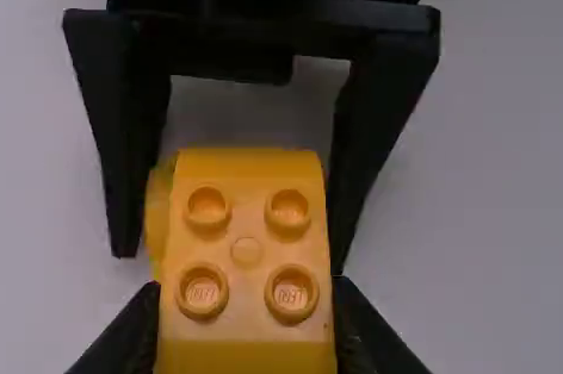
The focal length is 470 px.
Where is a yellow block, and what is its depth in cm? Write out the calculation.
Position in the image: (236, 226)
Edge pixels: (163, 287), (329, 280)
Size in pixels = √((329 - 163)² + (287 - 280)²) = 166 px
Physical size ≈ 3.1 cm
Depth = focal length × physical size / size in pixels = 470 × 3.1 / 166 = 8.8 cm
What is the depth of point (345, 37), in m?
0.136
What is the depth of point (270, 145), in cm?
19.9
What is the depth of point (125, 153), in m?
0.144
